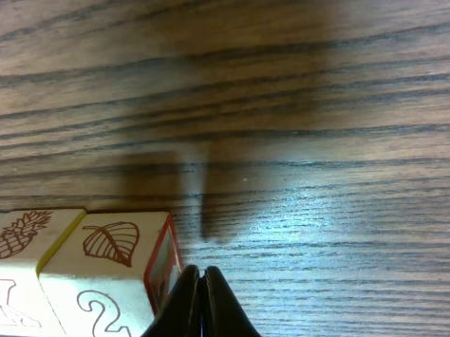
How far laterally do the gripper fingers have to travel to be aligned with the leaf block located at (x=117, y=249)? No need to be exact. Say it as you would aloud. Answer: Left: two centimetres
